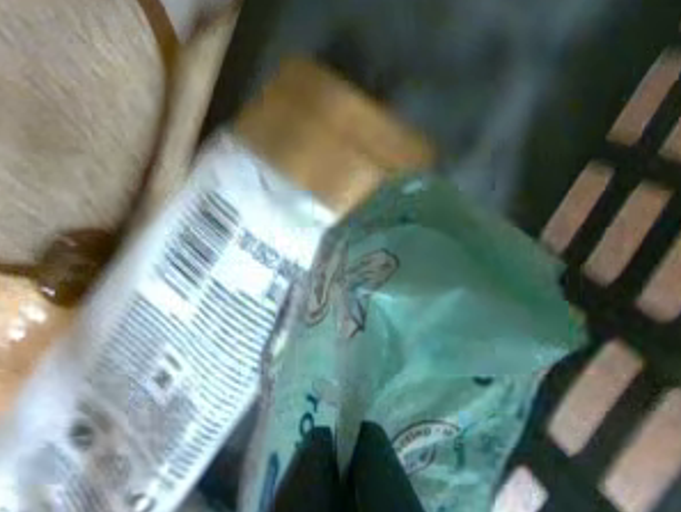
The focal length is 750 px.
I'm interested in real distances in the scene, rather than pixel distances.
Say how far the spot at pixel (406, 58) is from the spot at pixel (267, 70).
40 mm
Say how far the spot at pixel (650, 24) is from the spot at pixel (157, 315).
165 mm
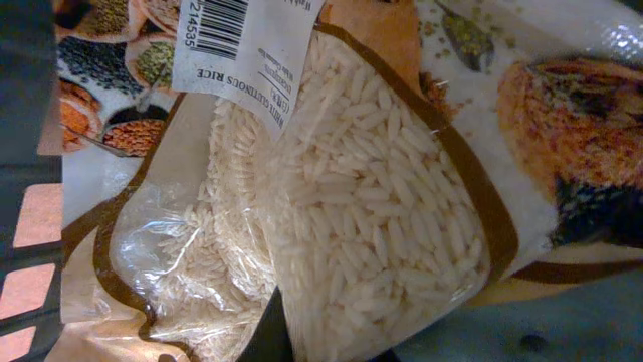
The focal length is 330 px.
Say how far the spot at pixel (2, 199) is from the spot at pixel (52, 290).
49 mm
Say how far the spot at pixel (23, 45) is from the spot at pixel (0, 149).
27 mm
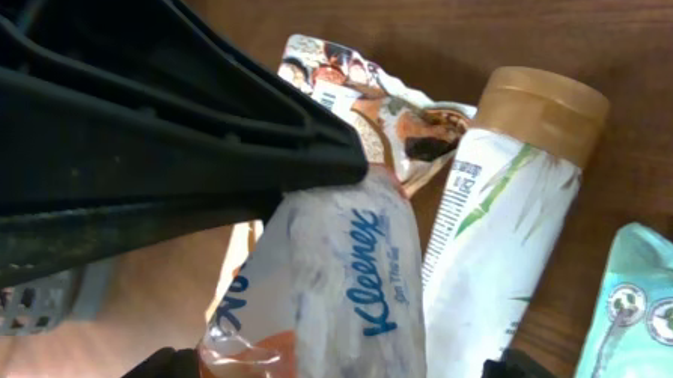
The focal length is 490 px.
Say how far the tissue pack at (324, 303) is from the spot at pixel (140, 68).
57 mm
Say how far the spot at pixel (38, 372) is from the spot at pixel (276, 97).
722 mm
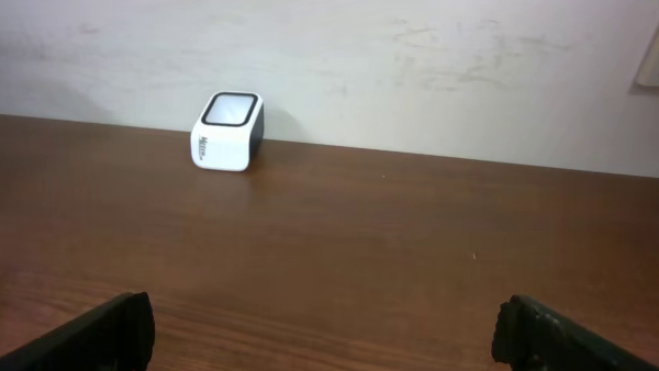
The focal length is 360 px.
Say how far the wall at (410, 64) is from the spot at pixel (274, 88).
228 mm
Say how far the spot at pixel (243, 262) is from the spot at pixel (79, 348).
301 mm
